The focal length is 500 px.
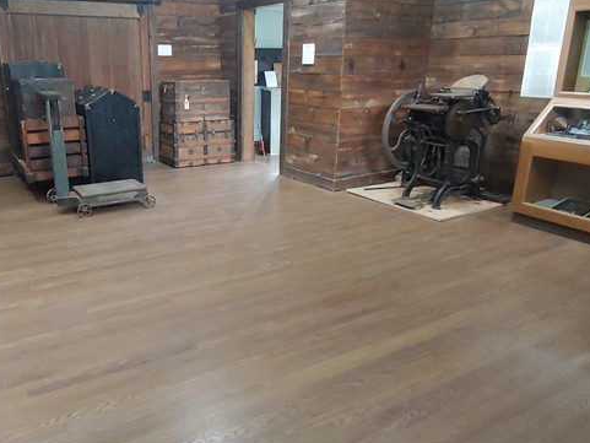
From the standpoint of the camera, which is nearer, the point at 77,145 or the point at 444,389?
the point at 444,389

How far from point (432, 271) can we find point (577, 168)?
1.87 meters

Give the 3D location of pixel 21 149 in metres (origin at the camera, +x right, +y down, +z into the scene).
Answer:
(-2.59, -0.69, 4.40)

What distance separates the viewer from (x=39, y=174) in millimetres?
4112

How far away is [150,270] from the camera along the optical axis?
2.90m

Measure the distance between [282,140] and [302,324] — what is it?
337 cm

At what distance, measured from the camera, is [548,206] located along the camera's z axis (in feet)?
13.1

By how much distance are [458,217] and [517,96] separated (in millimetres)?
1278

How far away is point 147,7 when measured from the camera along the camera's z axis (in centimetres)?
563

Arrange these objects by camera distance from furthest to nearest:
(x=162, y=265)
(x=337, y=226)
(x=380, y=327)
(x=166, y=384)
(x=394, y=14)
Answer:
(x=394, y=14) > (x=337, y=226) > (x=162, y=265) > (x=380, y=327) > (x=166, y=384)

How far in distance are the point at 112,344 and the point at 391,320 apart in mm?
1323

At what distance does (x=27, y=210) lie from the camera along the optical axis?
3.90m

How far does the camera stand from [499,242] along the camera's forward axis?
368cm

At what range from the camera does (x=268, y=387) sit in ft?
6.40

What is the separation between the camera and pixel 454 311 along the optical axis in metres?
2.66

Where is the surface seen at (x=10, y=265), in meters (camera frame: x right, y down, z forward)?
(-1.73, 0.27, 2.84)

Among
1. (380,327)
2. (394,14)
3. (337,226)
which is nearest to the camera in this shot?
(380,327)

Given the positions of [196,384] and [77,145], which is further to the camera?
[77,145]

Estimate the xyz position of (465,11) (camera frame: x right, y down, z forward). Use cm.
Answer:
(155, -195, 485)

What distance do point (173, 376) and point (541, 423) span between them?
1.33 m

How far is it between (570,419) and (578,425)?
0.03m

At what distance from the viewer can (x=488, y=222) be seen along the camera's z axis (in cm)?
411

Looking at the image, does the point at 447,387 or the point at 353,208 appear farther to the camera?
the point at 353,208
